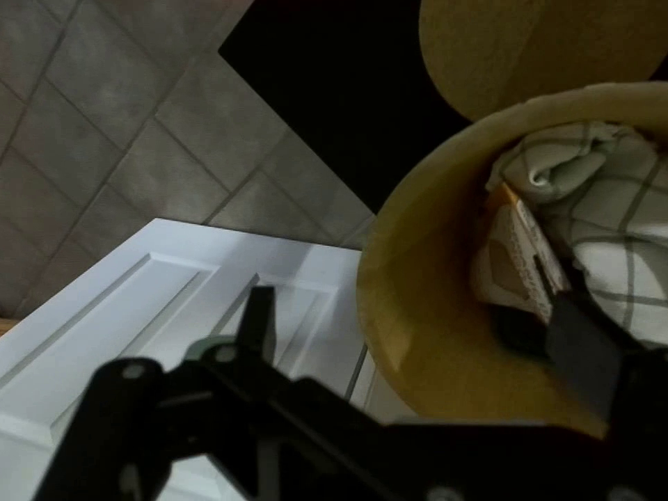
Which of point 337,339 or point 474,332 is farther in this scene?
point 337,339

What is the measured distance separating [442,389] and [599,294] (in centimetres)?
15.7

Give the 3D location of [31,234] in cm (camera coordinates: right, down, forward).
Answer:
(-105.6, -5.5, 174.4)

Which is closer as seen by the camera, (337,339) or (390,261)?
(390,261)

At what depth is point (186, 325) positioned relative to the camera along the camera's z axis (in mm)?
1129

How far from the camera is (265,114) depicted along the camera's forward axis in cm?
127.3

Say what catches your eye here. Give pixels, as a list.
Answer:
- packet (516,261)

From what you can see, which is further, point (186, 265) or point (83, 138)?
point (83, 138)

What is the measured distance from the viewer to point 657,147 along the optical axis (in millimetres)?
341

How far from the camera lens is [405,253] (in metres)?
0.391

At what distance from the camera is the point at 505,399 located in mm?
441

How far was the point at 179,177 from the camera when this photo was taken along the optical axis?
1441mm

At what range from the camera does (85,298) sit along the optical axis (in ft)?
3.963

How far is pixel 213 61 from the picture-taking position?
1.232 metres

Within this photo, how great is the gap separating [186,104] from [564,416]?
1.172 m

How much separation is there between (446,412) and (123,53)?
1237mm

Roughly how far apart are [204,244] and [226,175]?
0.664 feet

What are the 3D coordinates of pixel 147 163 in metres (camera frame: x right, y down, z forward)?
(-0.537, -0.251, 1.448)
